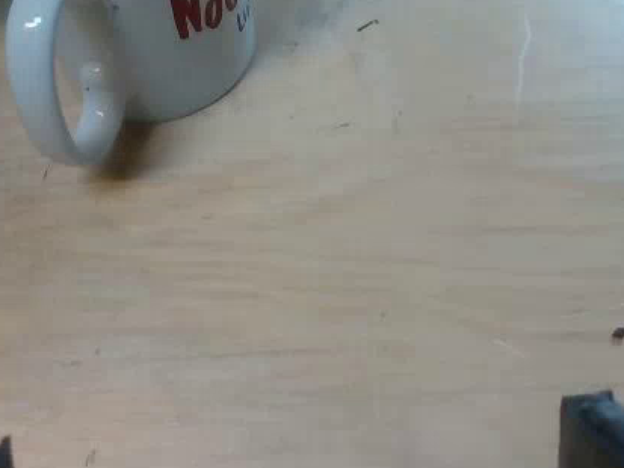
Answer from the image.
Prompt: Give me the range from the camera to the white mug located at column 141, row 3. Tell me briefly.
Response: 0.303 m from the camera.

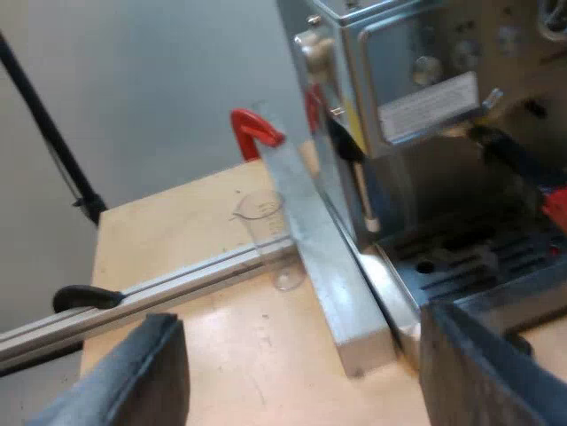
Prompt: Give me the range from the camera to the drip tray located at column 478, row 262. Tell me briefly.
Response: 0.507 m from the camera.

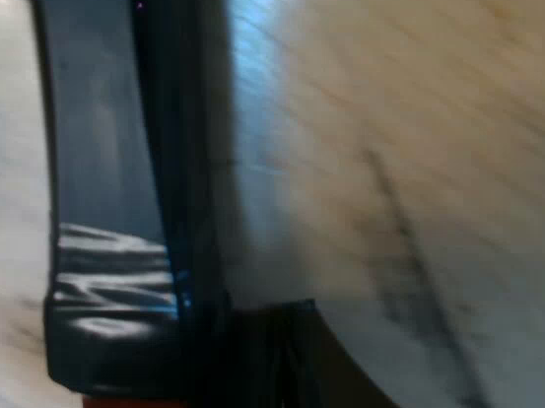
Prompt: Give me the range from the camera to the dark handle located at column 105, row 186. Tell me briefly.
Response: 0.083 m from the camera.

